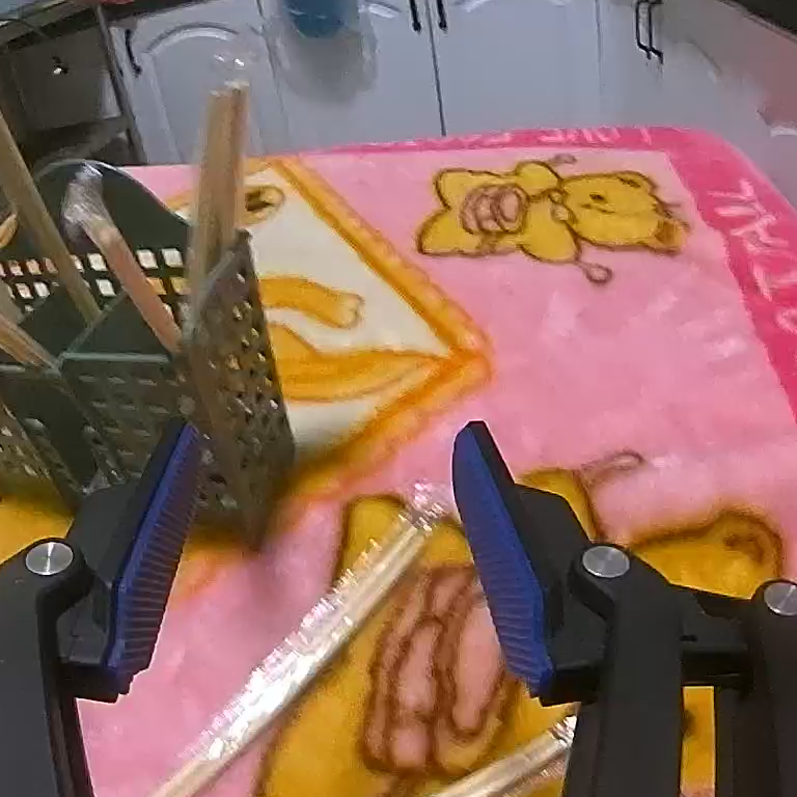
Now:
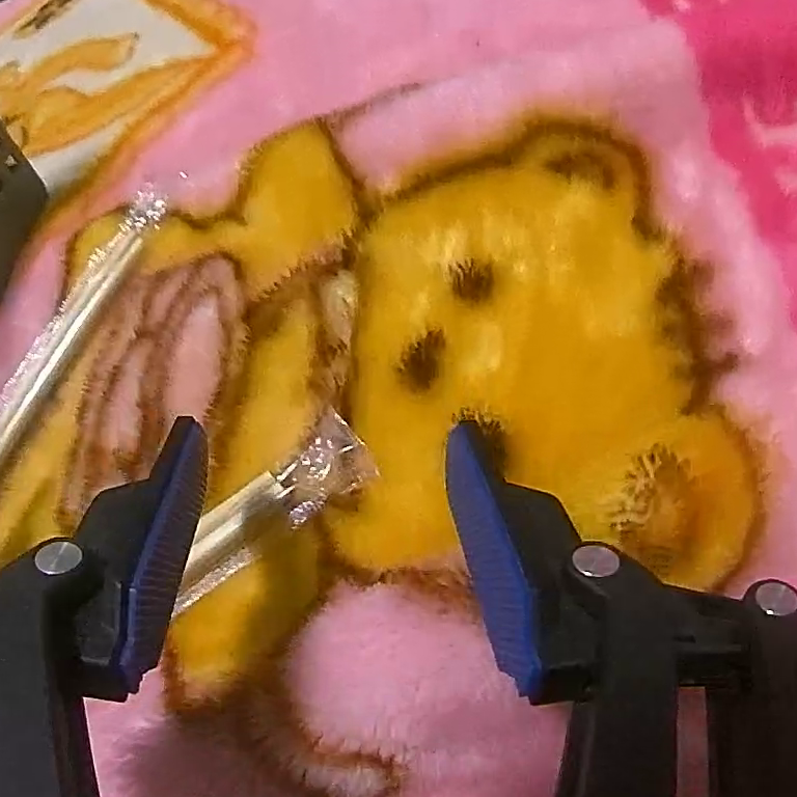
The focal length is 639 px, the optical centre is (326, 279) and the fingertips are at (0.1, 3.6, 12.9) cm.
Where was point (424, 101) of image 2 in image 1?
[651, 479]
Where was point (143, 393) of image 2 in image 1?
[435, 665]
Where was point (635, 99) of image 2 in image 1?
[784, 499]
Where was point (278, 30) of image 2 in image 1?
[511, 355]
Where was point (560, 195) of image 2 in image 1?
[730, 563]
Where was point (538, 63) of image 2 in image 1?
[727, 463]
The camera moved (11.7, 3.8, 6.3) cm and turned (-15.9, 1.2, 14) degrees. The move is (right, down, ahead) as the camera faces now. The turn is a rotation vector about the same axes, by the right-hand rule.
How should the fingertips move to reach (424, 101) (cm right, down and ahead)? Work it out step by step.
Same point in image 1: (651, 479)
Lens distortion: too large to triangulate
Estimated depth ≈ 19.8 cm
Right of the camera ≈ 3.2 cm
Down from the camera ≈ -5.7 cm
Offset = (right, down, depth) - fingertips = (3.2, -5.7, 19.8) - (0.1, 3.6, 12.9) = (3.1, -9.3, 6.9) cm
Would closing now pinch that exact spot? no
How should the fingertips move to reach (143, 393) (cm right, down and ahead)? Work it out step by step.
Same point in image 1: (435, 665)
Lens distortion: too large to triangulate
Estimated depth ≈ 17.8 cm
Right of the camera ≈ -5.3 cm
Down from the camera ≈ 3.3 cm
Offset = (right, down, depth) - fingertips = (-5.3, 3.3, 17.8) - (0.1, 3.6, 12.9) = (-5.4, -0.3, 4.9) cm
Would closing now pinch that exact spot? no
